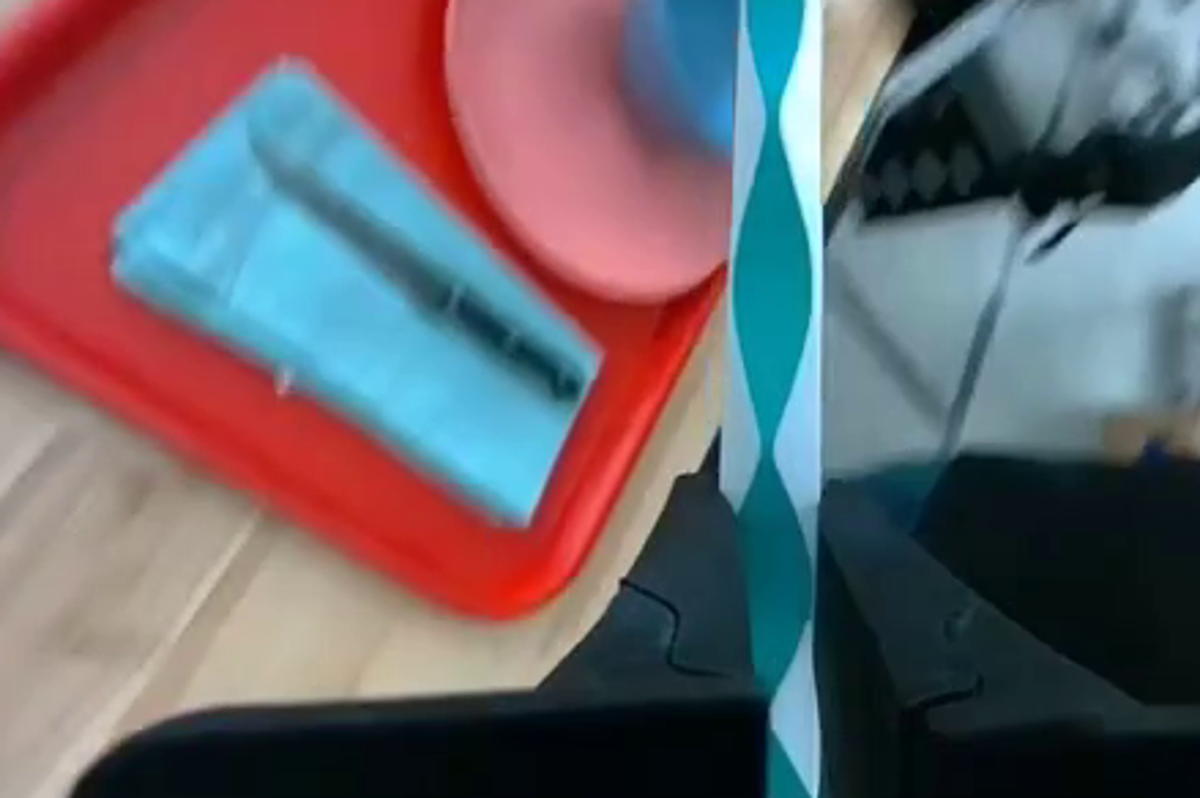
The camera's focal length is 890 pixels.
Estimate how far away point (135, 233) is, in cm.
36.3
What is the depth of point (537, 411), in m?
0.507
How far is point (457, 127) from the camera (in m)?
0.476
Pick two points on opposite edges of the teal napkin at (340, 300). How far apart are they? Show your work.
True span ≈ 24.1 cm
Edge pixels: (188, 152), (541, 494)
Span in pixels = √((541 - 188)² + (494 - 152)²) = 492 px
